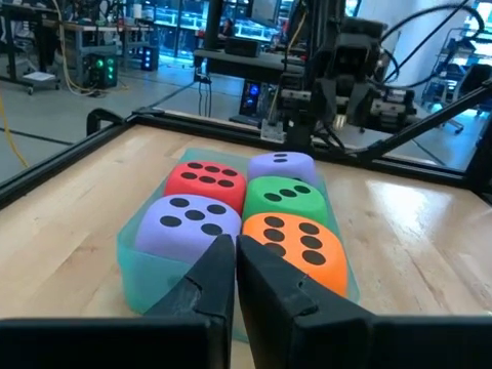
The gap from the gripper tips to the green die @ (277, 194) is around 22.8 centimetres.
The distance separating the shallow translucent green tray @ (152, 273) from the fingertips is 16.4 centimetres.
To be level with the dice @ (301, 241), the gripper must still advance 13.6 centimetres.
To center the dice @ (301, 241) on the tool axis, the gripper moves 6.7 centimetres to the right and 7.4 centimetres down.
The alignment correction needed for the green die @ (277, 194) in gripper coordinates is 6.2 centimetres to the right and 6.2 centimetres down.
